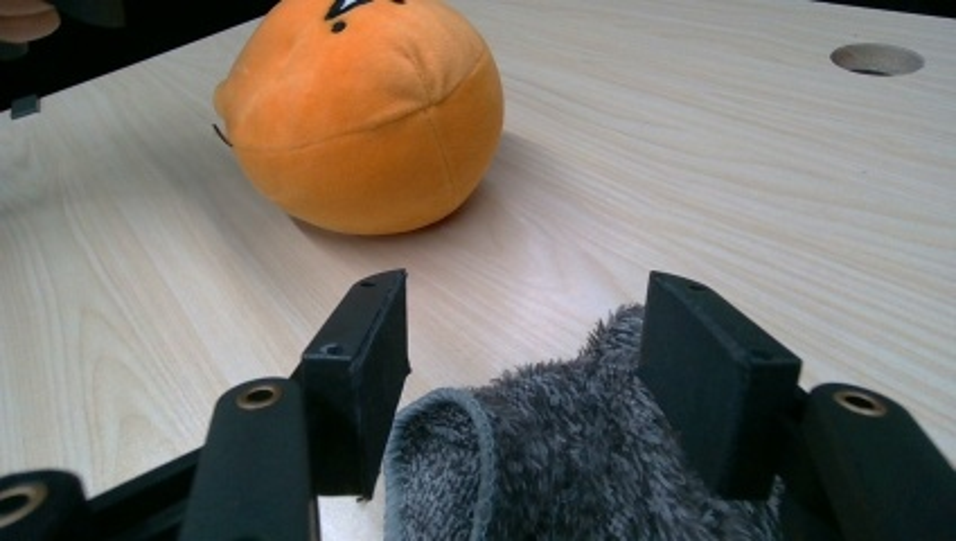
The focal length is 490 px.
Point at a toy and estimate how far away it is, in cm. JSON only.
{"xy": [361, 111], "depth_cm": 18.4}
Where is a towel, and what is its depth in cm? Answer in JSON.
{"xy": [564, 474], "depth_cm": 13.1}
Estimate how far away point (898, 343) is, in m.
0.172
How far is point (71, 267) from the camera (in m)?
0.266
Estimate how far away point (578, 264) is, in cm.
22.0
